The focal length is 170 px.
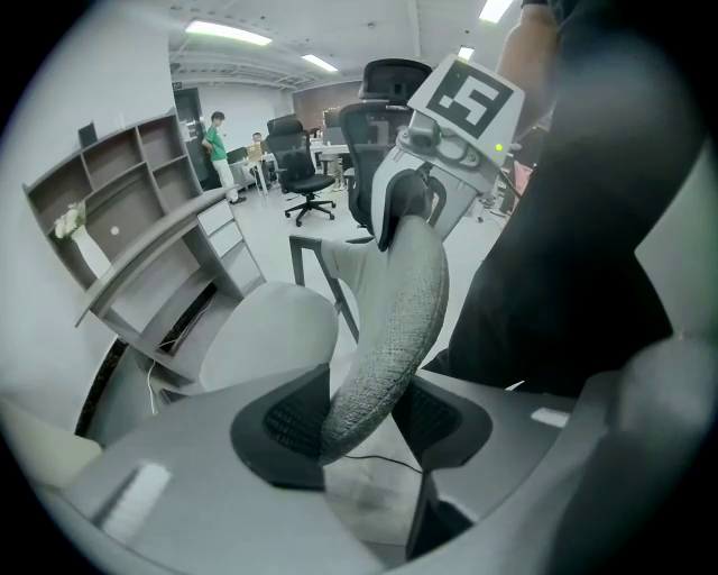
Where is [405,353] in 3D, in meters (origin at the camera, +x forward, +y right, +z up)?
(0.078, 0.023, -0.034)

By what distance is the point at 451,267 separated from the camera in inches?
51.25

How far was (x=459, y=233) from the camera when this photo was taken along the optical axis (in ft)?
5.573

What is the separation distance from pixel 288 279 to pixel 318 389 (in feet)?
4.270

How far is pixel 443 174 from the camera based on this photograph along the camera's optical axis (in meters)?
0.139

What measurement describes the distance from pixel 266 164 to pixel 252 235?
239.6cm

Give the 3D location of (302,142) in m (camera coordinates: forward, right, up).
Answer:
(1.634, -0.675, 1.723)

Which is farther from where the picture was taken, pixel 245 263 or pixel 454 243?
pixel 454 243

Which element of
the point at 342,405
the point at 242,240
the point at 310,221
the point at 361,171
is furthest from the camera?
the point at 310,221

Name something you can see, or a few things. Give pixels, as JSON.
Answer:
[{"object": "backrest", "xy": [396, 315]}]

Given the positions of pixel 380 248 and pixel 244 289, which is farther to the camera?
pixel 244 289

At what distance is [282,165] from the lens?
162.6 cm

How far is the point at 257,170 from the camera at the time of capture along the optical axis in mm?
2674

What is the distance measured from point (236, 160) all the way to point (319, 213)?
266.3cm

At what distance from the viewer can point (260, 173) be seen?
2.720 m

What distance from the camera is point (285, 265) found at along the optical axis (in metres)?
1.382

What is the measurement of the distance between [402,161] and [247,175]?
15.854 ft

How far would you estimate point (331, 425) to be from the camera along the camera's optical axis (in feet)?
0.229
